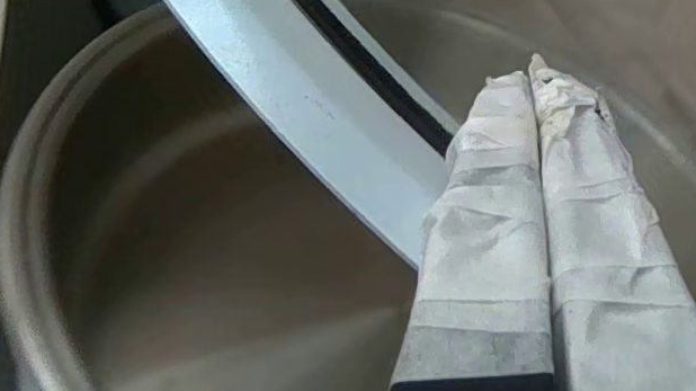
**What's the z-distance of the open pot @ (89,261) from the camera? Report lengths in cm.**
31.3 cm

**Are the camera and the surface at (53,256) less than 50 cm apart?**
yes

**Camera-to-surface at (198,113) range? Report lengths in cm.**
35.1 cm

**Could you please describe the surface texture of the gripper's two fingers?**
They look wrinkled and creased, as if wrapped in layers of tape.

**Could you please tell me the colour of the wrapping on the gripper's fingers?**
White or light grey

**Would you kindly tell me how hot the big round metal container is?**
I'm afraid I can't tell its temperature from the photo.

**How much distance separates the camera from the surface at (225,370)? Report lengths in cm.**
31.8 cm

